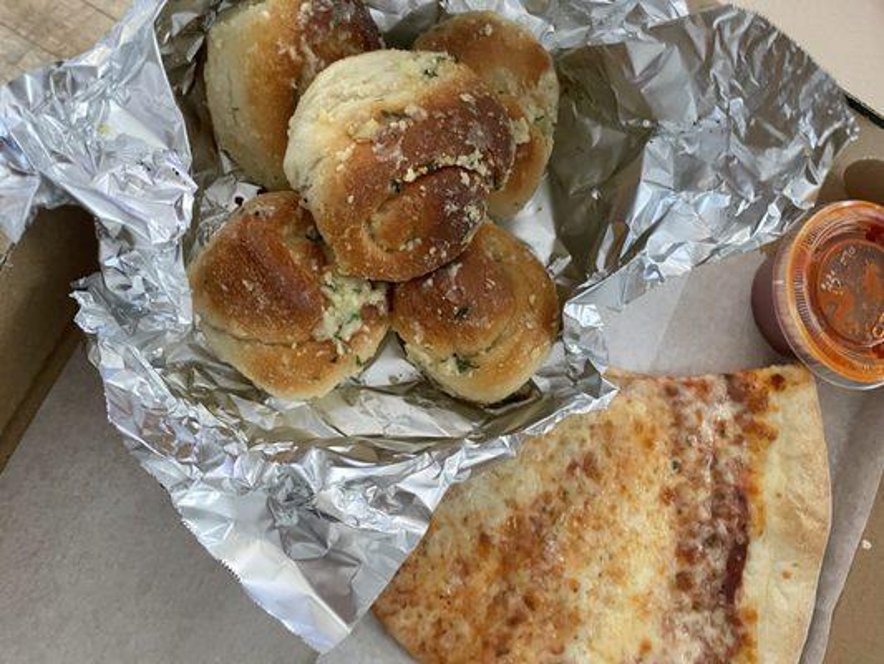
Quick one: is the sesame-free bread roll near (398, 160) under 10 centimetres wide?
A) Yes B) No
A)

